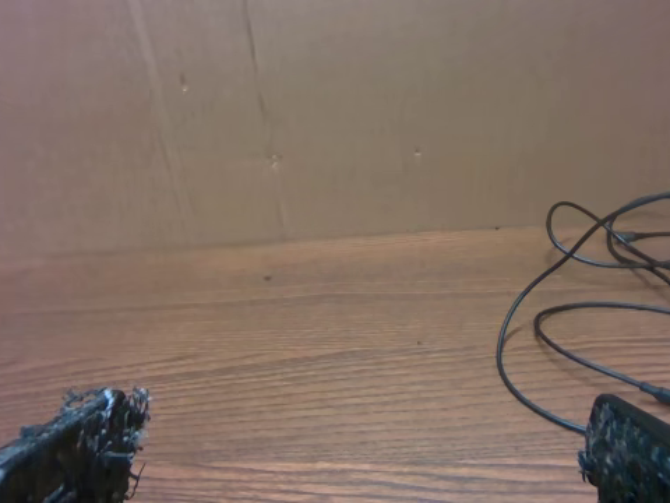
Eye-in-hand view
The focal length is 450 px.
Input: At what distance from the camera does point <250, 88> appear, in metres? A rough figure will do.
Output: 0.59 metres
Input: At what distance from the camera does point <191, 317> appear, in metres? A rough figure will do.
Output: 0.50 metres
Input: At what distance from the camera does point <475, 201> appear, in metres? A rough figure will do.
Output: 0.60 metres
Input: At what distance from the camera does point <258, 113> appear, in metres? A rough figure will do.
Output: 0.60 metres
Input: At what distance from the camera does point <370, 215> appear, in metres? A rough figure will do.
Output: 0.63 metres
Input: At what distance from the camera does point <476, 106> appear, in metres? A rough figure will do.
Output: 0.55 metres
